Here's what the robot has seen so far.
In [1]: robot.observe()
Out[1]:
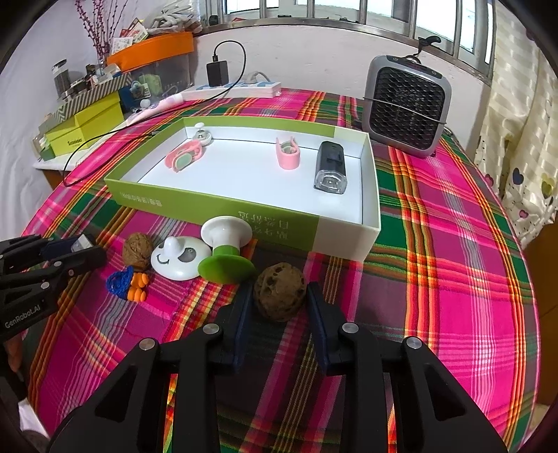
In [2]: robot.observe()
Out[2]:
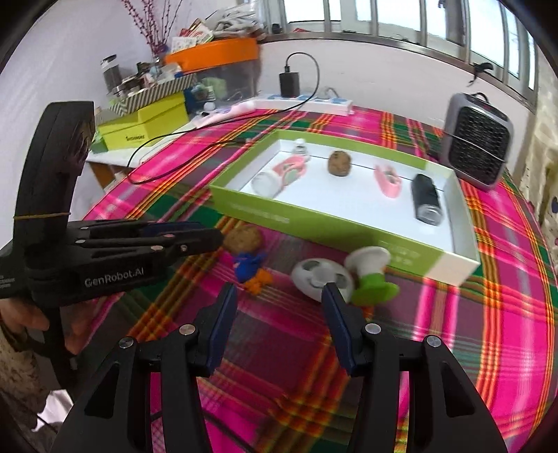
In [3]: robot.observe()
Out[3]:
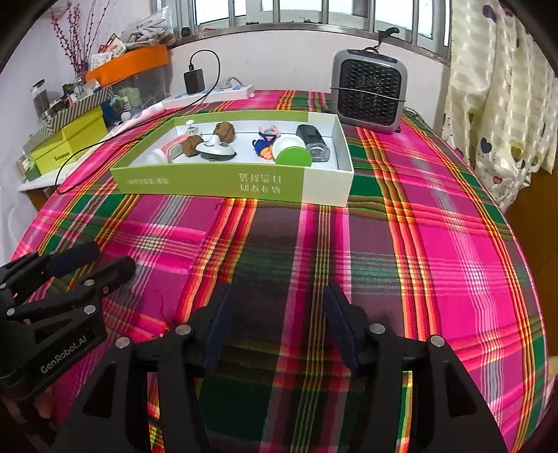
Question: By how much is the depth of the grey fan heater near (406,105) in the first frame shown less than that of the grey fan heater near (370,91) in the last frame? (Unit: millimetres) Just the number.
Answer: 46

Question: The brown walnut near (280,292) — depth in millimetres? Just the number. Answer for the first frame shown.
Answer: 104

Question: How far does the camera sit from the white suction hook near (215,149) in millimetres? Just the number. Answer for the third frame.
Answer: 207

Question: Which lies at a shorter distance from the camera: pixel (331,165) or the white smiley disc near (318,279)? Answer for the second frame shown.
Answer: white smiley disc near (318,279)

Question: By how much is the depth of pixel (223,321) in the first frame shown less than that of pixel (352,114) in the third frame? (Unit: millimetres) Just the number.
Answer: 193

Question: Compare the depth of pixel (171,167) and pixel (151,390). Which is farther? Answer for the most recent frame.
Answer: pixel (171,167)

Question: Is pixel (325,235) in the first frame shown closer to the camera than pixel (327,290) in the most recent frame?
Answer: no

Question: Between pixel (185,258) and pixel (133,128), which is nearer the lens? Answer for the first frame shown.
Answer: pixel (185,258)

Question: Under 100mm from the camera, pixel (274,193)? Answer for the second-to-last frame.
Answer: no

